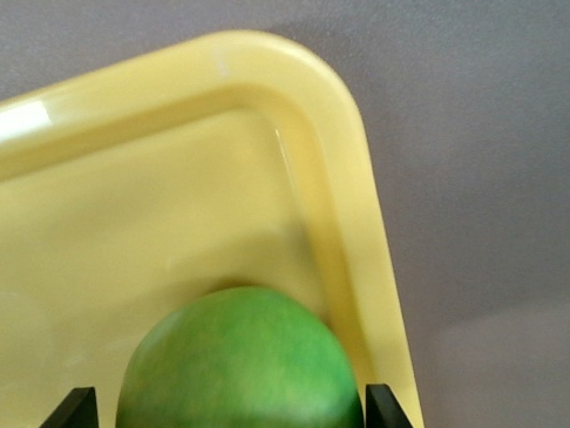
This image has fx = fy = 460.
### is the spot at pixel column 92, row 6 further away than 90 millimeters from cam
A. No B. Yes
B

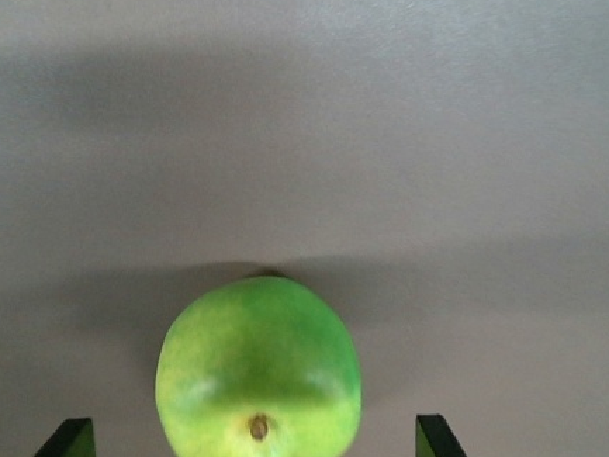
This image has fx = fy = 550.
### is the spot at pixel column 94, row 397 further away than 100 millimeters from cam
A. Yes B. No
A

